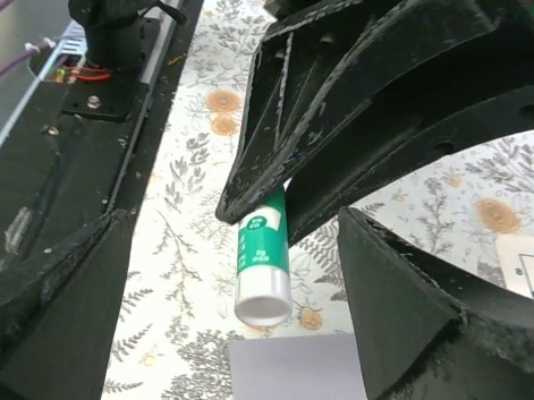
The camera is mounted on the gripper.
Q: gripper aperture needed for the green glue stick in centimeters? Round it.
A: about 2 cm
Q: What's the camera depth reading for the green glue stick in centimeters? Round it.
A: about 16 cm
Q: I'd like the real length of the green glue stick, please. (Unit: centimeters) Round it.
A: about 4 cm
